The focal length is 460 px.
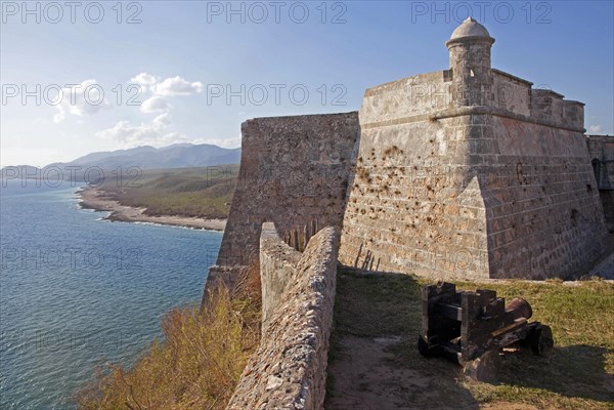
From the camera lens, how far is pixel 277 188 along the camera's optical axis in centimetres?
1562

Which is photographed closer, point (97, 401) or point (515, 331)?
point (515, 331)

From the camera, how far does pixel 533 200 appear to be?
40.1 ft

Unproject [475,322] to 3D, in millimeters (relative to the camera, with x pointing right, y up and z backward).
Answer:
(1828, -1273, -4988)

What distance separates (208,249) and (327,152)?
84.4ft

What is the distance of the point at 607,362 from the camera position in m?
5.41

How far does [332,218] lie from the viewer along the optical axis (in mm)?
15094

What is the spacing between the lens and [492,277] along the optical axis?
383 inches

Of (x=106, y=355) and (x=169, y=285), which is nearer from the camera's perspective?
(x=106, y=355)

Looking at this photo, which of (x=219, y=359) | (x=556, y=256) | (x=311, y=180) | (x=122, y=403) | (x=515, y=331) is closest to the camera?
(x=515, y=331)

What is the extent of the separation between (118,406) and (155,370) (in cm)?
103

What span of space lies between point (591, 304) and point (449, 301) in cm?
358

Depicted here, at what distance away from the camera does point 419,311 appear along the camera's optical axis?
7.52m

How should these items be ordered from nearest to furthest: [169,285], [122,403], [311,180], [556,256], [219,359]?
[219,359] < [122,403] < [556,256] < [311,180] < [169,285]

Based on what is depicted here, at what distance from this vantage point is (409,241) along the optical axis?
1167 centimetres

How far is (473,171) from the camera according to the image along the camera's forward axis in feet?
34.4

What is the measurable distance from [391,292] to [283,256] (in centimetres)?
218

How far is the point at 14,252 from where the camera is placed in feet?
129

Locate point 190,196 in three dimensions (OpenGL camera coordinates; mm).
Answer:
(-19360, 1450, -76562)

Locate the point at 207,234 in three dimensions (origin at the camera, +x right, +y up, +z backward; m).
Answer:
(-10.58, -3.09, -48.69)

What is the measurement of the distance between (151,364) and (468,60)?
1039 cm

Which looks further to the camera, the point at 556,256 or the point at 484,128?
the point at 556,256

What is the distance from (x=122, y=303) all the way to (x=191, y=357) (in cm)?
1654
